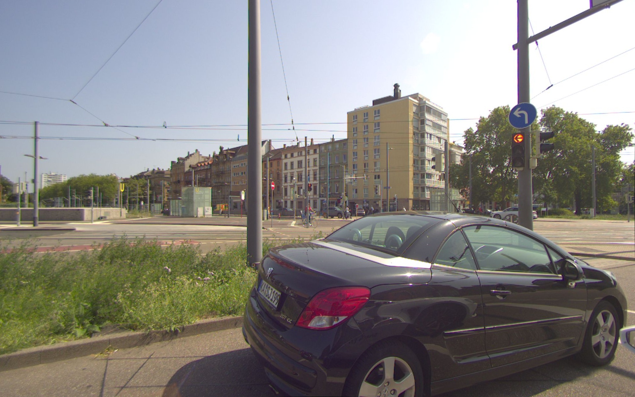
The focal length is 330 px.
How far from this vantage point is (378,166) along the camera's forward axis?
69.4 m

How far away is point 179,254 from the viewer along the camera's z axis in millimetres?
6242

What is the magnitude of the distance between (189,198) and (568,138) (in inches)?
2507

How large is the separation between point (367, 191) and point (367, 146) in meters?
9.46

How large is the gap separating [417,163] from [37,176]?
60936 mm

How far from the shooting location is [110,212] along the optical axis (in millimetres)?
40478

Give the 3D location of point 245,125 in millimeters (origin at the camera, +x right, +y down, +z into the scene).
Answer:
(-1366, -1339, 5996)

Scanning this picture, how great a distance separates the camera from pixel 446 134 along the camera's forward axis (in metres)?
79.5

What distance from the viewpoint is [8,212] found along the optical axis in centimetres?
3493

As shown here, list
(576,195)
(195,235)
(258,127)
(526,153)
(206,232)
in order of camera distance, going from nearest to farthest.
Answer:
(258,127), (526,153), (195,235), (206,232), (576,195)

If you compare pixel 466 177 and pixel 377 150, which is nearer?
pixel 466 177

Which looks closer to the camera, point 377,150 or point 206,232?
point 206,232

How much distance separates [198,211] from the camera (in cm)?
4596

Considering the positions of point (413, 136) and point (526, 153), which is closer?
point (526, 153)

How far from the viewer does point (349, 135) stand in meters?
75.0

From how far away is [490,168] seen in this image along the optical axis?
69.4 metres

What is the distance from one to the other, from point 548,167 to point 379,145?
102 feet

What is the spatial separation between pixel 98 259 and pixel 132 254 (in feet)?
1.76

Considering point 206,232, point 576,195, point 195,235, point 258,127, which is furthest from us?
point 576,195

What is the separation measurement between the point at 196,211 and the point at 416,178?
44217mm

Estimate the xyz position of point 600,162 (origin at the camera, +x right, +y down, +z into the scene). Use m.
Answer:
(50.66, -6.68, 58.91)

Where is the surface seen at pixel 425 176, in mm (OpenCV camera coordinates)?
(22026, -4855, 67976)

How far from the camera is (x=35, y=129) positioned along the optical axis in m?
23.0
